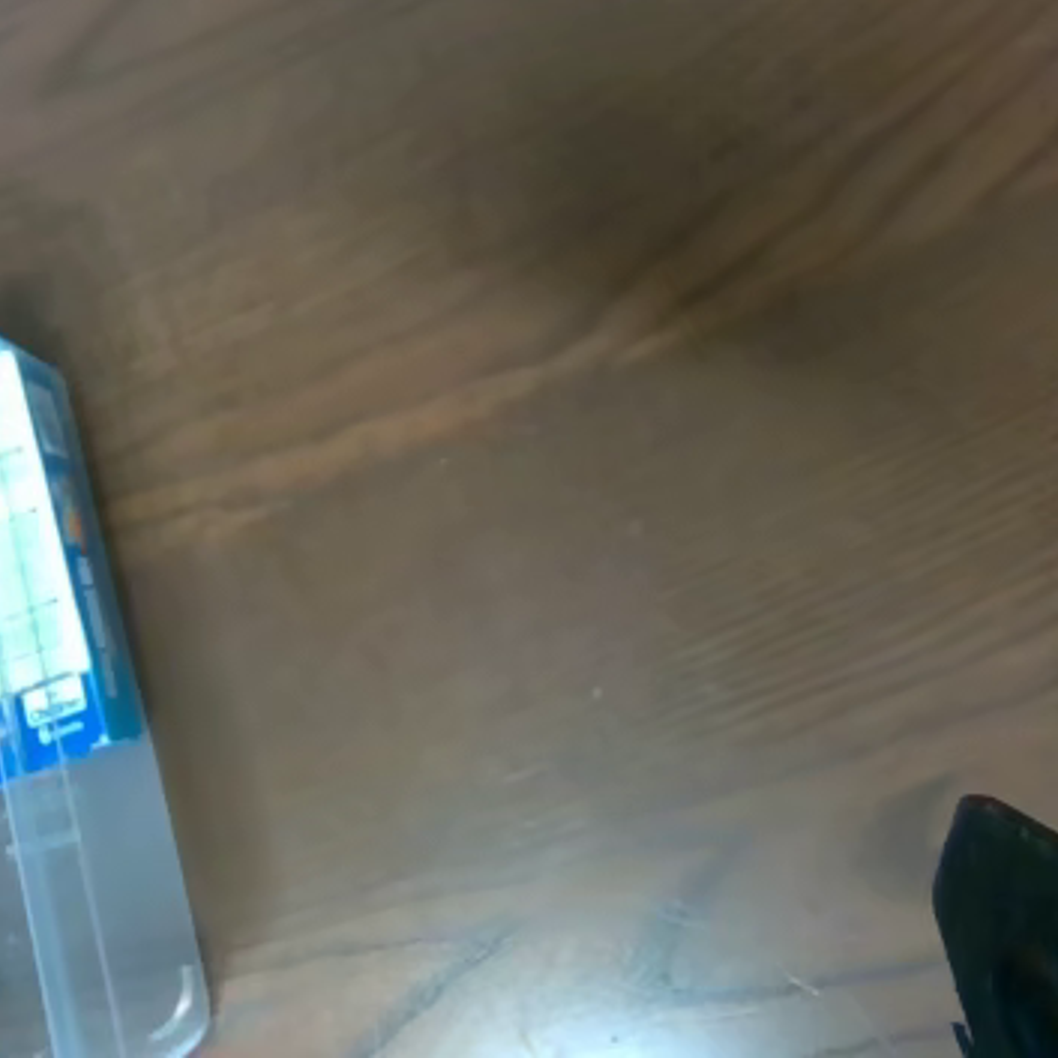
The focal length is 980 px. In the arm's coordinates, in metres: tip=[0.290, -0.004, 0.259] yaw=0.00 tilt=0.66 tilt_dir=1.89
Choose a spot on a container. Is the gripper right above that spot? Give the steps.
Container: at (82, 984)
Going straight down, the gripper lands at: (640, 752)
Offset right in the image ≈ -0.191 m
Offset up in the image ≈ -0.080 m
Image right, in the arm's axes = (cos(yaw), sin(yaw)) = (cos(0.00), sin(0.00)) = (1.000, 0.000)
Image up, in the arm's axes = (-sin(yaw), cos(yaw)) = (0.000, 1.000)
Move = offset right * image right + offset up * image up = -0.191 * (1.000, 0.000) + (-0.080) * (0.000, 1.000) = (-0.191, -0.080) m
Target = tip + move = (0.290, -0.004) + (-0.191, -0.080) = (0.099, -0.084) m
Length of the move = sqrt((-0.191)^2 + (-0.080)^2) = 0.207 m
Lined up (within 0.02 m)? 0.207 >= 0.02, so no
